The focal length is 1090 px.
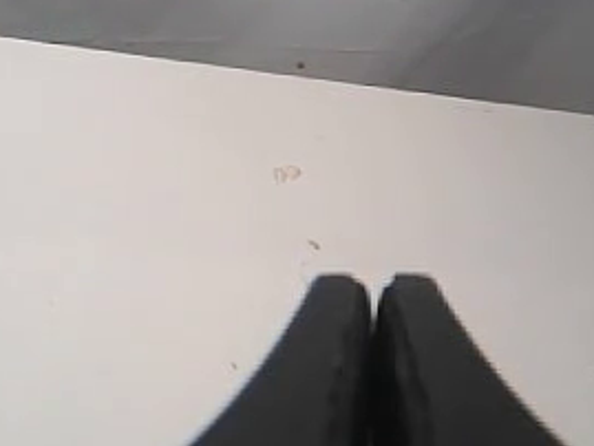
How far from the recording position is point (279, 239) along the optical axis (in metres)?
0.541

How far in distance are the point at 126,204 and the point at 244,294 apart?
0.295 feet

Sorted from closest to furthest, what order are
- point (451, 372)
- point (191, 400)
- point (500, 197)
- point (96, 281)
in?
1. point (451, 372)
2. point (191, 400)
3. point (96, 281)
4. point (500, 197)

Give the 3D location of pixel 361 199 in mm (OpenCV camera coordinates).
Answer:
(35, -12, 588)

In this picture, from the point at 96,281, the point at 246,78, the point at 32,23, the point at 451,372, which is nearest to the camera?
the point at 451,372

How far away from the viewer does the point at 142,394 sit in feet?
1.422

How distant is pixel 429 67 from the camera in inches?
40.24

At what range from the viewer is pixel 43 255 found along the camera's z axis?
501 millimetres

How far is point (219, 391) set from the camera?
1.447 feet

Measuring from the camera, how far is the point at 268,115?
659 millimetres

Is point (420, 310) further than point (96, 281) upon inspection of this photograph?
No

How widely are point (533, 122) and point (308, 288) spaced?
10.62 inches

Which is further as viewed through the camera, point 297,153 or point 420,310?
point 297,153

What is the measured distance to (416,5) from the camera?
98.9 cm

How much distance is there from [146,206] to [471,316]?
0.169 meters

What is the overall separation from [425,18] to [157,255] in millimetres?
554

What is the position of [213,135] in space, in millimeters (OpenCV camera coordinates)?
(-48, -50, 625)

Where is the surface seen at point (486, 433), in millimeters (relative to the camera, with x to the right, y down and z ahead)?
(14, 16, 84)

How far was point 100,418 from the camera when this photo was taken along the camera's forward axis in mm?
419

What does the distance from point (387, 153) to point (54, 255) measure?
22.1 centimetres

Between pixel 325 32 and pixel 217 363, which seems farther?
pixel 325 32

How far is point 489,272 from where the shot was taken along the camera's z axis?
0.544 m

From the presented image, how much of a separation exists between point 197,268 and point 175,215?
0.046m
